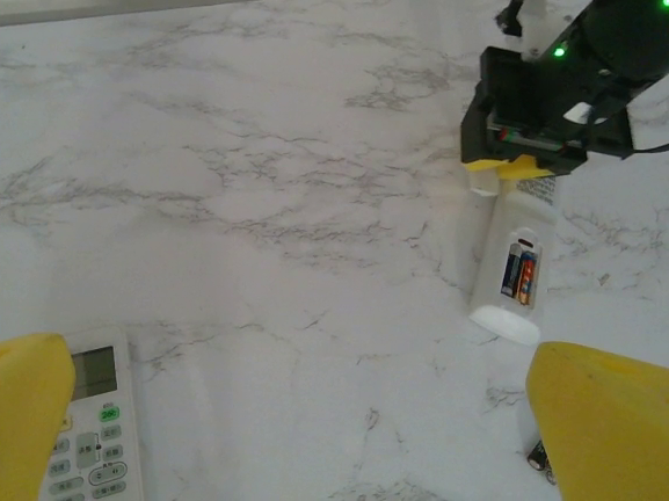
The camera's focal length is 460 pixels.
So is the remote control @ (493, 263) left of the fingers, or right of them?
right
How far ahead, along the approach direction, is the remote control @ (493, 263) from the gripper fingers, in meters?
0.211
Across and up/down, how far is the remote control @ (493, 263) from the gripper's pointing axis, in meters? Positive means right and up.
0.141, -0.121
